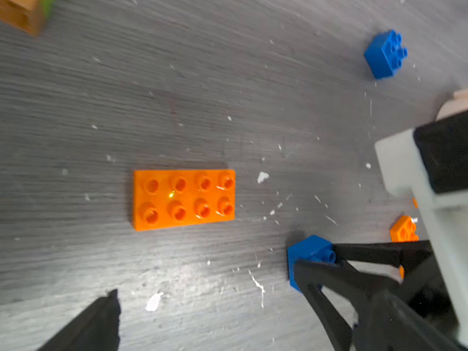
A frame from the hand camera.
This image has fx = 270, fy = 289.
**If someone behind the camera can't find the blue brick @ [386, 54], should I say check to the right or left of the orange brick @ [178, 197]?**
right

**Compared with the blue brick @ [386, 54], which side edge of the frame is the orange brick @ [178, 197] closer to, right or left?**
left

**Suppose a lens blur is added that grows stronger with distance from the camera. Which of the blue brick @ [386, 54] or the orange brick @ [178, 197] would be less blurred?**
the orange brick

